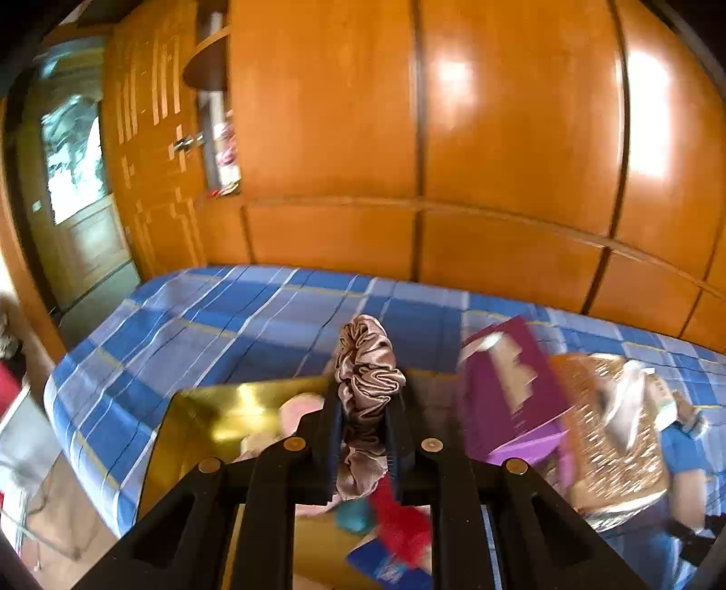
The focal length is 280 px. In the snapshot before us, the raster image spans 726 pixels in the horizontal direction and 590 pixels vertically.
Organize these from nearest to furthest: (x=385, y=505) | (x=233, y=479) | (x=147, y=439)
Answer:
(x=233, y=479), (x=385, y=505), (x=147, y=439)

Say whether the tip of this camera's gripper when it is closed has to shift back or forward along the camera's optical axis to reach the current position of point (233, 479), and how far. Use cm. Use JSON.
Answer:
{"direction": "back", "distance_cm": 6.6}

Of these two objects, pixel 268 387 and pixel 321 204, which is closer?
pixel 268 387

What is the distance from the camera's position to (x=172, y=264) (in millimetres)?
1284

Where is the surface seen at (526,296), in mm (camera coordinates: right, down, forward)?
(325, -40, 479)

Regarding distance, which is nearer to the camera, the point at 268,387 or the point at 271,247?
the point at 268,387

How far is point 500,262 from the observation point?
461mm

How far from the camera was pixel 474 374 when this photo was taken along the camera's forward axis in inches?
7.46

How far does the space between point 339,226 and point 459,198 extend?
233 millimetres

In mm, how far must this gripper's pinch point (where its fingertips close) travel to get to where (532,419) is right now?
105

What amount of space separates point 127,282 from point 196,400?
3.196 metres

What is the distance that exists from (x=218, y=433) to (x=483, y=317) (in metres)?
0.421

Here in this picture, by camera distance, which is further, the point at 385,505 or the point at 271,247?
the point at 271,247

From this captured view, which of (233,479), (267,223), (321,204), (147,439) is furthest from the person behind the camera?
(267,223)

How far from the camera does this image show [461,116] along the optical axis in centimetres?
33.8

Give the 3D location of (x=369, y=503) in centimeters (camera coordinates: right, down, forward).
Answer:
(0.7, 15.0, 18.8)

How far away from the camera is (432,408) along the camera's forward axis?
0.982ft

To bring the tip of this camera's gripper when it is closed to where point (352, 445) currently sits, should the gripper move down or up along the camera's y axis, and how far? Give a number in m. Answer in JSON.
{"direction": "down", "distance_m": 0.018}

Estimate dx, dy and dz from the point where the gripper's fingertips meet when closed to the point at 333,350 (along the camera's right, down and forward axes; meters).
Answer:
(-0.038, 0.012, 0.253)

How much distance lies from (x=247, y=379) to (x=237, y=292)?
0.830ft

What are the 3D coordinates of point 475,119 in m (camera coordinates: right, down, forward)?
(0.181, -0.313, 0.334)

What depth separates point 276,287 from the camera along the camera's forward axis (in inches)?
20.99

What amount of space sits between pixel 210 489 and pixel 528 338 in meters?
0.204

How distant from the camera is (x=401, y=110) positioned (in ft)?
1.183

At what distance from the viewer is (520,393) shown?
0.494 feet

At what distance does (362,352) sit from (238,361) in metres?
0.316

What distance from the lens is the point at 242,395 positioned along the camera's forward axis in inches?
11.19
